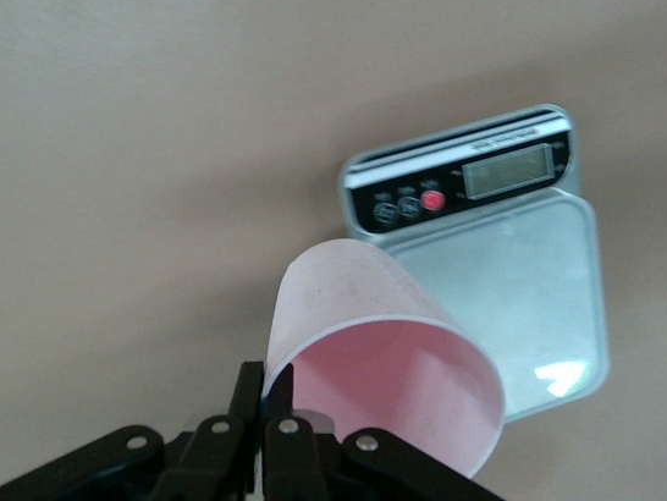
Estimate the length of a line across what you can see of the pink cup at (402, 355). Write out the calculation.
Actual size ≈ 7.6 cm
Opposite edges: (274, 317), (503, 385)
Apparent size = √((503 - 274)² + (385 - 317)²) = 239 px
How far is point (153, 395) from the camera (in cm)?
31.5
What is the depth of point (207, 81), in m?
0.27
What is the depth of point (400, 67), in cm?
28.1
